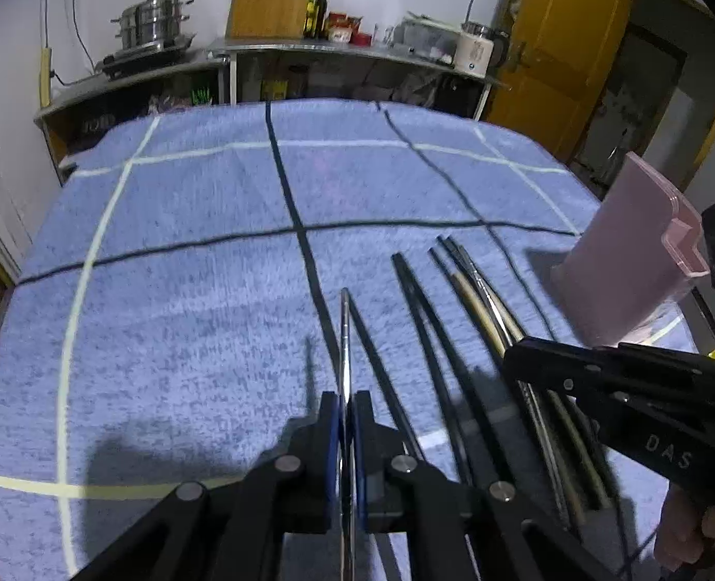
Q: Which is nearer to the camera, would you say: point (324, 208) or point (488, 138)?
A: Going with point (324, 208).
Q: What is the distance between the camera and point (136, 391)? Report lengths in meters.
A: About 0.129 metres.
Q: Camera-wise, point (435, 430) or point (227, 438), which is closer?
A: It looks like point (227, 438) is nearer.
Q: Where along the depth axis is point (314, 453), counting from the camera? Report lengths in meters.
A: I'd say 0.081 metres.
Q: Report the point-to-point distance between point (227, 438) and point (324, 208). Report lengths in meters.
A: Around 0.180 metres, point to point.
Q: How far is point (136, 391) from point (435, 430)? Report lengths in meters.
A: Estimated: 0.158 metres.
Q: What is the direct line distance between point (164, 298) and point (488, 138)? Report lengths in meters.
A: Roughly 0.509 metres in a straight line.
